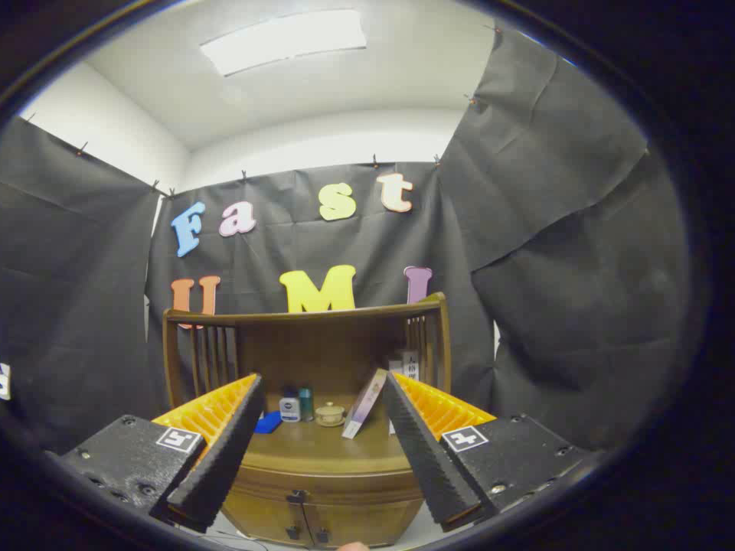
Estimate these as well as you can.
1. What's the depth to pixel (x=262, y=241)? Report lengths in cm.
114.9 centimetres
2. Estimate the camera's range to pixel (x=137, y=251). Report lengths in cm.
90.8 centimetres
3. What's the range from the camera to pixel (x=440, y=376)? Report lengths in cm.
36.8 centimetres
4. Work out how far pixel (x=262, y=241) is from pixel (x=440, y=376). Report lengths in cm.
109.0 centimetres
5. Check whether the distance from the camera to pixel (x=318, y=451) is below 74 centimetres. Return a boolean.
true
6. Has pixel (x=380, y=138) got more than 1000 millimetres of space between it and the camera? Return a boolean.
true
